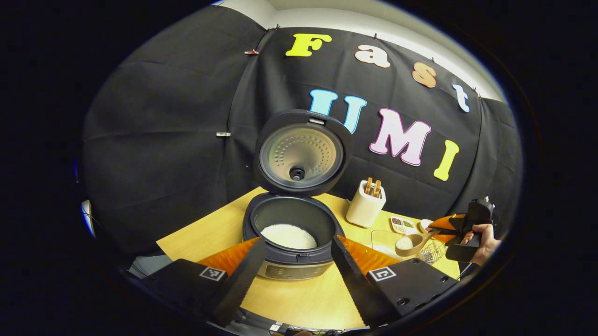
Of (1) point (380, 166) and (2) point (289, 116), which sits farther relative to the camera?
(1) point (380, 166)

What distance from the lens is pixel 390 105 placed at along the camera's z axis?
650 mm

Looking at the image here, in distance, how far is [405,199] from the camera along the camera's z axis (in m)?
0.729

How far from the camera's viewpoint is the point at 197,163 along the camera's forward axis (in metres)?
0.725

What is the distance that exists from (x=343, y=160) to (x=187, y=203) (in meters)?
0.881

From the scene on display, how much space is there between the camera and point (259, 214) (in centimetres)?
33.4

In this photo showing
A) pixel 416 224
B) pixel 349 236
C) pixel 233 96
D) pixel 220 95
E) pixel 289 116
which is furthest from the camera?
pixel 233 96

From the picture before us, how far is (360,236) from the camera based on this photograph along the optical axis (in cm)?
48.8

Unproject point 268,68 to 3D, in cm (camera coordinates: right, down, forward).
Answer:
(-21.5, -78.7, 77.0)

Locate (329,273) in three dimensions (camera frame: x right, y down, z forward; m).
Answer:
(0.078, 0.312, 0.303)

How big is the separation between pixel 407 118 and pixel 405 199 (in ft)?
1.791

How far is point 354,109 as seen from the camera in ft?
2.377

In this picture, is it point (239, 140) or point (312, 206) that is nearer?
point (312, 206)

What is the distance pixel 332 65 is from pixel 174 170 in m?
1.141

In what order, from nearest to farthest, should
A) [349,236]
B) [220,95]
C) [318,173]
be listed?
1. [318,173]
2. [349,236]
3. [220,95]

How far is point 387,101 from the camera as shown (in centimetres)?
65.1

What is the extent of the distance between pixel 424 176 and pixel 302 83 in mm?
984

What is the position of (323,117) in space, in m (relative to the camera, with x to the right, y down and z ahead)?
(0.046, -0.118, 0.275)

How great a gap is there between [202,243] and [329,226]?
1.131 feet

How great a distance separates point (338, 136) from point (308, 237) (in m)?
0.313

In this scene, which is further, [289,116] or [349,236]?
[349,236]

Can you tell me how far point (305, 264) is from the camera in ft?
0.676

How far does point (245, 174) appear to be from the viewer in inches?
37.36
